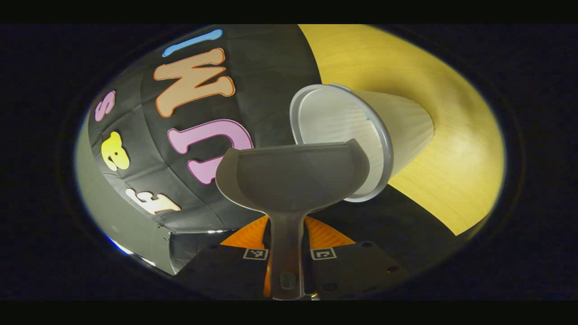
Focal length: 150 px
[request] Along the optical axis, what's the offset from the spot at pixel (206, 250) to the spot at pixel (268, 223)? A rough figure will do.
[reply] 52 mm farther.
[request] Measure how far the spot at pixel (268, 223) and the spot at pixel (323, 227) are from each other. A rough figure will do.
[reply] Looks like 47 mm.
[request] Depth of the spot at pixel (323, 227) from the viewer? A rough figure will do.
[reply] 110 mm from the camera.
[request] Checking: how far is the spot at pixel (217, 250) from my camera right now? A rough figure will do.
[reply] Roughly 66 mm from the viewpoint.
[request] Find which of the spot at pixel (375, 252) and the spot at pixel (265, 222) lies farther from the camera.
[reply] That would be the spot at pixel (265, 222).
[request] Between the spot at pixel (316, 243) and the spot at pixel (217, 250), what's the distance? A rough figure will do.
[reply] Close to 67 mm.
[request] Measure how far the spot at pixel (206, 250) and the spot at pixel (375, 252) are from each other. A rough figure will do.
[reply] I get 105 mm.
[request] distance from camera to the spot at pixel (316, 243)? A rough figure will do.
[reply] 86 mm, roughly.
